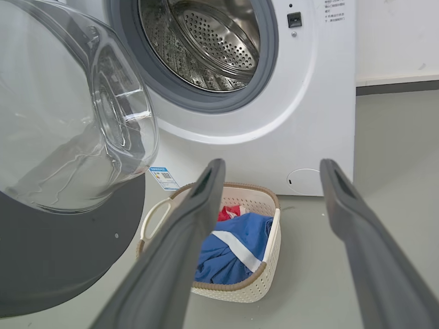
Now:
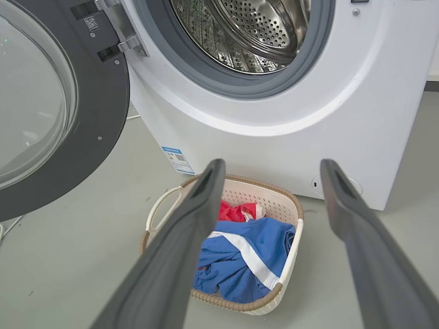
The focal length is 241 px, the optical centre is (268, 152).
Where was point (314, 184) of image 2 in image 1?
[289, 181]
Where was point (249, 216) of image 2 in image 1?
[233, 214]
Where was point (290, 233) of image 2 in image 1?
[270, 221]
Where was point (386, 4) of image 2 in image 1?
[313, 26]
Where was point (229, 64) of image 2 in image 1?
[203, 86]
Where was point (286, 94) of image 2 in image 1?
[252, 105]
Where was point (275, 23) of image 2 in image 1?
[240, 49]
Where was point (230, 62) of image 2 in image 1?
[205, 85]
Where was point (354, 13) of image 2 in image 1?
[293, 35]
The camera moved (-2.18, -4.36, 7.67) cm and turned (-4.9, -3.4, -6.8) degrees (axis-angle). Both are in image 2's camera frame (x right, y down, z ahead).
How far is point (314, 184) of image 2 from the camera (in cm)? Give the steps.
In image 1: (289, 181)
Lens distortion: small
With the camera's turn undone = (289, 181) rotated by (4.9, 3.4, 6.8) degrees = (301, 164)
Shift in y = 164 − 184 = -20 px
Pixels from centre = 164 − 152 = 12 px
Depth = (focal length × move down − pixels from centre × move ahead) / shift = (241 × (-4.36) − 12 × 7.67) / (-20) = (-1050.76 − 92.04) / (-20) = -1142.8 / (-20) = 57.1 cm
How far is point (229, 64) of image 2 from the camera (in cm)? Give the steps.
In image 1: (203, 86)
Lens distortion: small
With the camera's turn undone = (203, 86) rotated by (4.9, 3.4, 6.8) degrees = (226, 58)
Shift in y = 58 − 64 = -6 px, too small to triangulate
Depth by eye ≈ 52.8 cm
